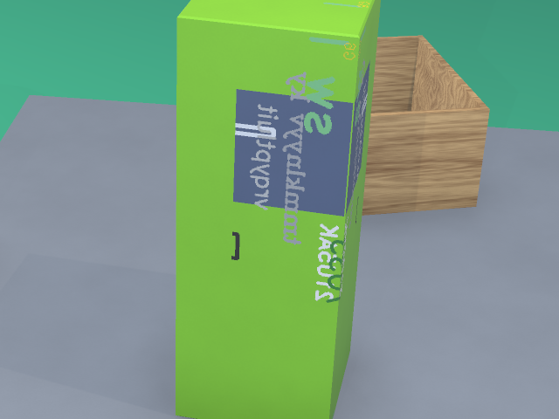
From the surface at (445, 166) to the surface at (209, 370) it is 255 mm.
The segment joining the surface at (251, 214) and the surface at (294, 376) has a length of 83 mm.
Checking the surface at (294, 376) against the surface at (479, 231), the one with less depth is the surface at (294, 376).
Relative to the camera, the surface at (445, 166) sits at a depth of 751 mm.
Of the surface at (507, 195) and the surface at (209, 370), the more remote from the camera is the surface at (507, 195).
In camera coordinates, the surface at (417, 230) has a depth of 740 mm.
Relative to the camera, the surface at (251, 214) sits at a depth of 515 mm.
